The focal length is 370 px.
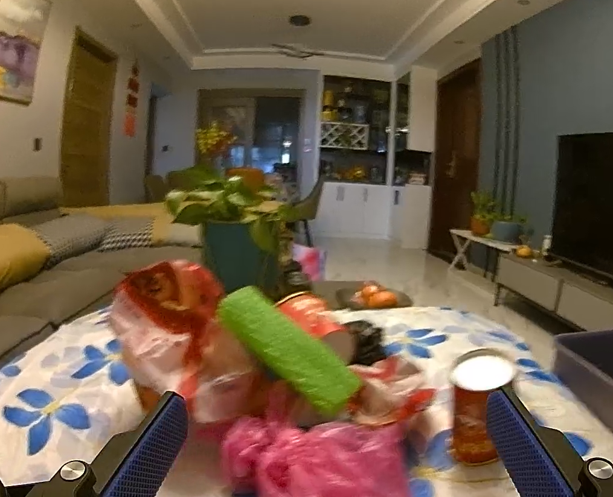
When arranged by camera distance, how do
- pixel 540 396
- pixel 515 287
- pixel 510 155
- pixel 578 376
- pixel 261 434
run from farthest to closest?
pixel 510 155
pixel 515 287
pixel 578 376
pixel 540 396
pixel 261 434

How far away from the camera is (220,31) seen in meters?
3.688

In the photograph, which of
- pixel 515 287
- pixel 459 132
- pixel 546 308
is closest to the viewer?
pixel 546 308

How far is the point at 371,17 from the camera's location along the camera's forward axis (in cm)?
324.6

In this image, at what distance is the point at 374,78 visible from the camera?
15.308 ft

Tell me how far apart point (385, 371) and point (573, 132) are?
99.28 inches

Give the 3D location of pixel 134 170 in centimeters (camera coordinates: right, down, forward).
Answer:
(-196.0, -92.5, 383.8)

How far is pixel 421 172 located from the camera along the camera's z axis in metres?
4.635

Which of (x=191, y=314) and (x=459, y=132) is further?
(x=459, y=132)

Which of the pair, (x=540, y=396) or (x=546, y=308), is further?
(x=546, y=308)

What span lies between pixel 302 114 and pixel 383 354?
487.5cm

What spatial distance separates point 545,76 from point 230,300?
2.951 m

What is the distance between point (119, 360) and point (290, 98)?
16.313ft

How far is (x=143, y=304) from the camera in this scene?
0.890ft

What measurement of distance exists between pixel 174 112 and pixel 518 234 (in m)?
4.460

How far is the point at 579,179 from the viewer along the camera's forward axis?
1726 mm

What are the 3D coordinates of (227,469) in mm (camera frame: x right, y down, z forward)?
(-66, 169, 245)

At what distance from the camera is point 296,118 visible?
4.887m

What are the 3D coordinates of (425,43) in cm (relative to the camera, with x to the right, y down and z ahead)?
(124.9, -233.1, 350.4)

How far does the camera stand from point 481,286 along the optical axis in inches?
108.82

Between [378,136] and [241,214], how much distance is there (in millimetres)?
4543

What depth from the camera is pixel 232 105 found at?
15.837 ft

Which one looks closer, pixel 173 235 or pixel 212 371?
pixel 212 371
